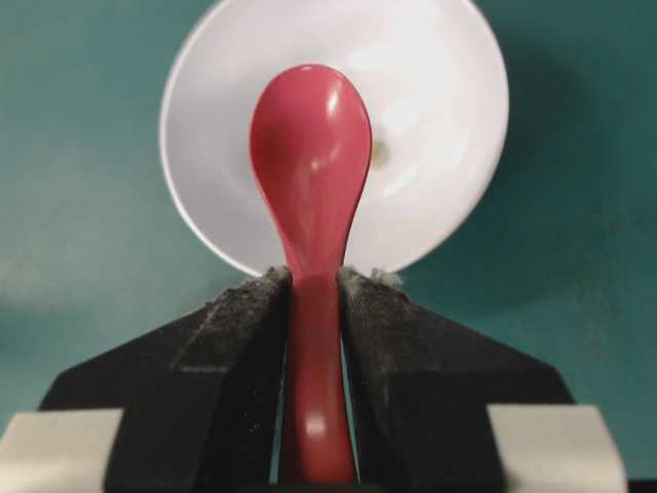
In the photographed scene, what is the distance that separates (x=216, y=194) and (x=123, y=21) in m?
0.162

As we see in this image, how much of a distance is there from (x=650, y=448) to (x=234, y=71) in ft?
0.851

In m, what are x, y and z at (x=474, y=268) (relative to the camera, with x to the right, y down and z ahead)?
(0.073, 0.006, 0.325)

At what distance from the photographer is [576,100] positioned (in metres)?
0.331

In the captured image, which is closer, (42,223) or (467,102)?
(467,102)

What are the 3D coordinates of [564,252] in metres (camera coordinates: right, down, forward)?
(0.114, -0.002, 0.317)

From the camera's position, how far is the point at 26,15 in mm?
422

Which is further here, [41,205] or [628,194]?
[41,205]

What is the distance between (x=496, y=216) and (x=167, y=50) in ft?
0.698

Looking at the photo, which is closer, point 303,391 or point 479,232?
point 303,391

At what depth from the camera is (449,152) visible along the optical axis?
306 mm

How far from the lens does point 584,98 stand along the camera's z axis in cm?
33.0

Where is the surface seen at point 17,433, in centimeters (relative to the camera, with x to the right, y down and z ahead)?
(-3.5, 2.0, 7.5)

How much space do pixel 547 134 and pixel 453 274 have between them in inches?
3.32

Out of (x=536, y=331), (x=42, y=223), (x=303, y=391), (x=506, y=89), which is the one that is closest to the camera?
(x=303, y=391)

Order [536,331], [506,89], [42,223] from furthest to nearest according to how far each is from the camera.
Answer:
[42,223]
[536,331]
[506,89]

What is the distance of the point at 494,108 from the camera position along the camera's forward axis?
27.4 centimetres

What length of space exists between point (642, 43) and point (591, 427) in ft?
1.016

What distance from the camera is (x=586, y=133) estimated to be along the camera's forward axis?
326 millimetres

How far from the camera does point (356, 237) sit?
31.9cm

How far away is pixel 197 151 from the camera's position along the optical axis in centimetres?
31.4

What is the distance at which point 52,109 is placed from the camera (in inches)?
15.81

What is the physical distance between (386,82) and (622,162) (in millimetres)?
121
